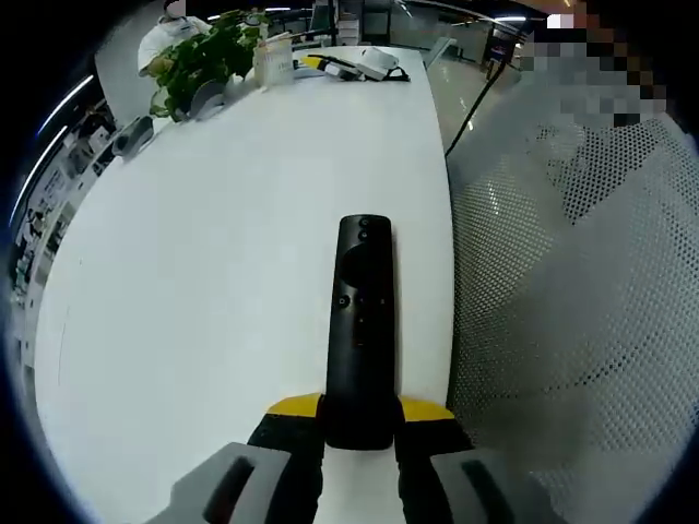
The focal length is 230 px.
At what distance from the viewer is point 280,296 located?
14.8 cm

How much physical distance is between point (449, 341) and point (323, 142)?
240 mm

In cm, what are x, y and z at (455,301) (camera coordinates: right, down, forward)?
(6.4, 1.5, 14.9)

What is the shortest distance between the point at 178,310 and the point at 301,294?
0.11 metres

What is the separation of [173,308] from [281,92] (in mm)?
467

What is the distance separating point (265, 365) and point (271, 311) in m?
0.04

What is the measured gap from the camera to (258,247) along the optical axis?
166mm

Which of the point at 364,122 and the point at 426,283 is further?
the point at 364,122

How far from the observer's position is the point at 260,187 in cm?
19.7

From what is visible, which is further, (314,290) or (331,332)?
(314,290)

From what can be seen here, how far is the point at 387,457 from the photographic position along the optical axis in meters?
0.10

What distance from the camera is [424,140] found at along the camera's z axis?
0.765 feet

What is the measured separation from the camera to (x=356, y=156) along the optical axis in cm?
21.5

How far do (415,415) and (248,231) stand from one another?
0.18m

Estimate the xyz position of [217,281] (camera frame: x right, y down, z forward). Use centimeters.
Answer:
(-11.1, 0.1, 15.3)

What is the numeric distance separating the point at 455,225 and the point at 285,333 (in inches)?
6.12

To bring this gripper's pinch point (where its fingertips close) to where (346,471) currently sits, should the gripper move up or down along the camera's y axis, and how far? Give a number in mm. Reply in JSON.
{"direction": "down", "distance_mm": 60}

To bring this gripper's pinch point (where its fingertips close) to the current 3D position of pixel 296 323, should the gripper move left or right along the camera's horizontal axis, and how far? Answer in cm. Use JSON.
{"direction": "left", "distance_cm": 3.9}

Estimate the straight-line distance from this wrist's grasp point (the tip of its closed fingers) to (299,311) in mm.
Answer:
51

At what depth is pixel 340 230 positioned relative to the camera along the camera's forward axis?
0.15 m

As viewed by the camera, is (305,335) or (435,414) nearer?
(435,414)

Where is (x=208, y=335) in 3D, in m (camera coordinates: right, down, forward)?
(-0.109, 0.040, 0.134)

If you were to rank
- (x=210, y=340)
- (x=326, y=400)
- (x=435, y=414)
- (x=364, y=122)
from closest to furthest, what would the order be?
1. (x=435, y=414)
2. (x=326, y=400)
3. (x=210, y=340)
4. (x=364, y=122)

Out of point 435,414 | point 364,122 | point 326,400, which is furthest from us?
point 364,122

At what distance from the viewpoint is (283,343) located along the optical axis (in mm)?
134

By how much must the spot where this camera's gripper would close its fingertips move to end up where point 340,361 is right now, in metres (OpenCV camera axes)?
(-0.008, -0.009, -0.012)

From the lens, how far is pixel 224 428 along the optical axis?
0.11 metres
